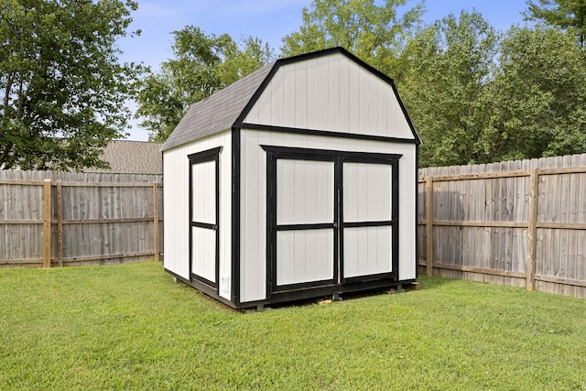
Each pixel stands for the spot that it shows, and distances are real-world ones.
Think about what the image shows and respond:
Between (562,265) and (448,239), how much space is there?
6.33 ft

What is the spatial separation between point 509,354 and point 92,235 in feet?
26.6

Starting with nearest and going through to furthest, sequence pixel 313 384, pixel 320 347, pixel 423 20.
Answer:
pixel 313 384
pixel 320 347
pixel 423 20

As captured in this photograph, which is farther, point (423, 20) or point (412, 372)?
point (423, 20)

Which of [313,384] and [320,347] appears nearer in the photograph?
[313,384]

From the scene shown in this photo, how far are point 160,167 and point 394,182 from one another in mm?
19350

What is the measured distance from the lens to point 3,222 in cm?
799

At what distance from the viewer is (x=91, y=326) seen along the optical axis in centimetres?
447

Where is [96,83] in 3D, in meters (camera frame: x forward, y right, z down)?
(14.85, -7.16, -4.07)

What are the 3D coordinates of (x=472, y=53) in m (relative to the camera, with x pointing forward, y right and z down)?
(15.95, 7.04, -5.55)

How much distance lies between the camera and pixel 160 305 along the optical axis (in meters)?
5.44

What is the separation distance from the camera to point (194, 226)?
625 cm

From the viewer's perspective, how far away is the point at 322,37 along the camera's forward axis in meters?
23.6

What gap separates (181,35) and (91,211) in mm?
19823

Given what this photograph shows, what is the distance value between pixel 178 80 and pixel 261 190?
21968mm

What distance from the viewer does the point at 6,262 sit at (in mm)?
8047

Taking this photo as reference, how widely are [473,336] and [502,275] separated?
3028 millimetres

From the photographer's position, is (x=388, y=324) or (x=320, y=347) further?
(x=388, y=324)

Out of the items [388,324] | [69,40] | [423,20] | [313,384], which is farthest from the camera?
[423,20]

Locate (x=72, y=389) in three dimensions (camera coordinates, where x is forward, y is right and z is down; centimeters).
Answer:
(302, -163, 144)

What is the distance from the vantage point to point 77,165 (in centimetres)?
1466

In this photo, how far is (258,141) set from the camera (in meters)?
5.27

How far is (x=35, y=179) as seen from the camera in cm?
827
